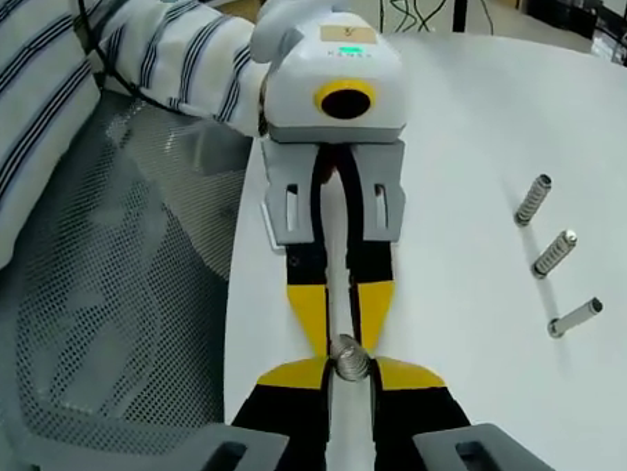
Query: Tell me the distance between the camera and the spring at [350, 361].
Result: Close to 4.7 in.
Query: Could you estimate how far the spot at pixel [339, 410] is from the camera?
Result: Looks like 7.0 in.
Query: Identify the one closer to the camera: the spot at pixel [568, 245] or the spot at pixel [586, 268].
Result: The closer one is the spot at pixel [568, 245].
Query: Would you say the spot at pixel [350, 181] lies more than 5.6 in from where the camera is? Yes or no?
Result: yes
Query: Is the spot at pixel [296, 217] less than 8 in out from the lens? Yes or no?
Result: yes
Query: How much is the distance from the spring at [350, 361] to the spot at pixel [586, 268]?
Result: That's roughly 9.6 in.
